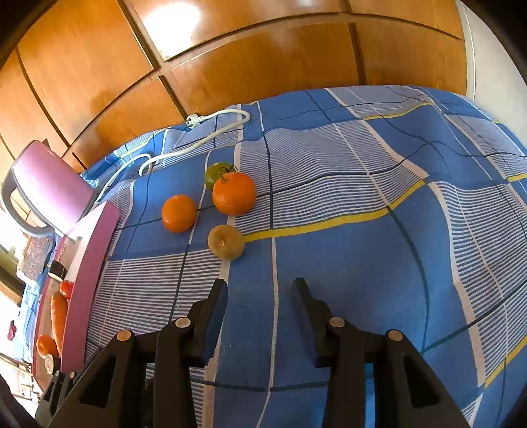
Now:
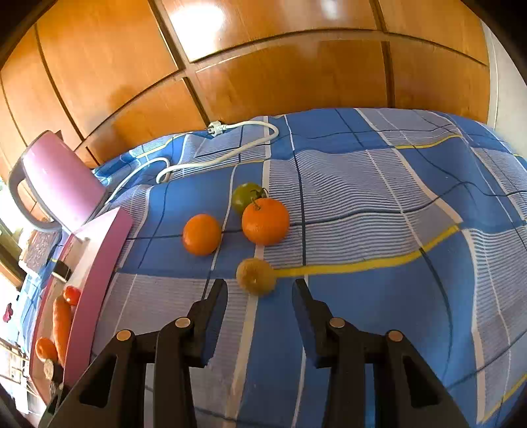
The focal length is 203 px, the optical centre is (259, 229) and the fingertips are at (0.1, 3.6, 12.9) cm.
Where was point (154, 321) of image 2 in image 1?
[141, 297]
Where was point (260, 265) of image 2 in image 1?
[228, 229]
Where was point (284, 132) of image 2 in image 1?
[255, 116]
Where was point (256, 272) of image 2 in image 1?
[224, 235]
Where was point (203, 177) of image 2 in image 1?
[181, 165]
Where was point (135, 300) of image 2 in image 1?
[124, 282]
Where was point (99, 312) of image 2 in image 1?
[93, 299]
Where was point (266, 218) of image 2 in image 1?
[233, 189]
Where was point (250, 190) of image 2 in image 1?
[219, 167]
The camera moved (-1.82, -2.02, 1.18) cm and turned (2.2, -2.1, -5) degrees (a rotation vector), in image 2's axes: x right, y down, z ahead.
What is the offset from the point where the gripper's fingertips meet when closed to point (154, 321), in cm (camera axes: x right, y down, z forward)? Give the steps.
In image 1: (141, 297)
Lens distortion: too large to triangulate
Depth by eye ≈ 14.5 cm
Right of the camera ≈ -9.0 cm
Down from the camera ≈ 7.9 cm
Offset = (right, down, depth) − fingertips = (-9.0, 7.9, 14.5) − (0.1, 3.6, 12.9) = (-9.1, 4.3, 1.6) cm
Would closing now pinch that exact spot? no
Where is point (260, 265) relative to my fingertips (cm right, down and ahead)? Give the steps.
In image 1: (228, 229)
Lens distortion: small
Corrected for the turn = (228, 229) rotated by (-2.2, 2.1, 5) degrees = (235, 234)
Shift in y = 234 − 265 = -31 px
Pixels from centre = 234 − 229 = 5 px
Depth = (focal length × move down − pixels from centre × move ahead) ÷ shift = (203 × (-2.02) − 5 × 1.18) ÷ (-31) = (-410.06 − 5.9) ÷ (-31) = -415.96 ÷ (-31) = 13.4 cm
Right of the camera = (x − centre x) × depth ÷ focal length = (260 − 259) × 13.4 ÷ 203 = 0.1 cm
Down from the camera = (y − centre y) × depth ÷ focal length = (265 − 229) × 13.4 ÷ 203 = 2.4 cm
Offset = (right, down, depth) − fingertips = (0.1, 2.4, 13.4) − (0.1, 3.6, 12.9) = (0.0, -1.2, 0.5) cm
Would closing now pinch that exact spot? maybe
